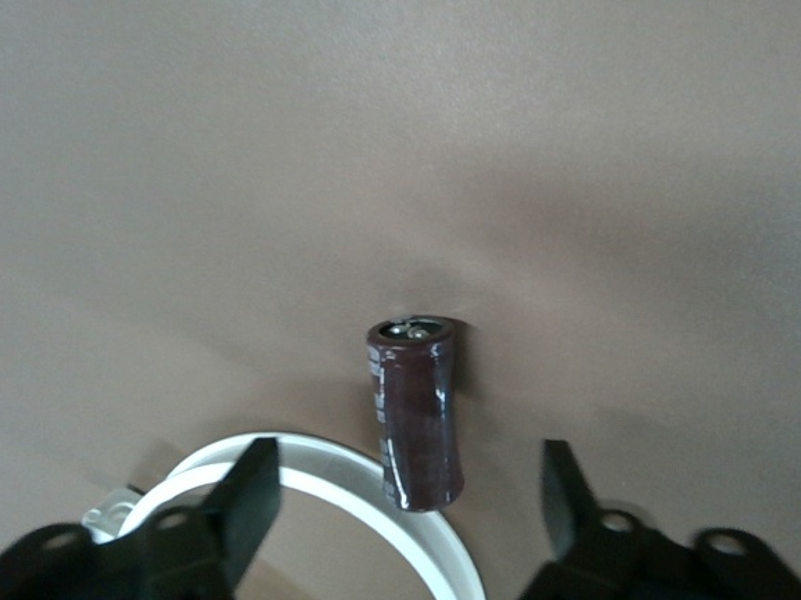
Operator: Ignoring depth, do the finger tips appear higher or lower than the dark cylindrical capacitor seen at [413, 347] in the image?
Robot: lower
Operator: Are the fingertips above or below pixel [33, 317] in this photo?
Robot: below
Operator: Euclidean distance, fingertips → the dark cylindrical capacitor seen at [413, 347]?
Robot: 4.0 cm
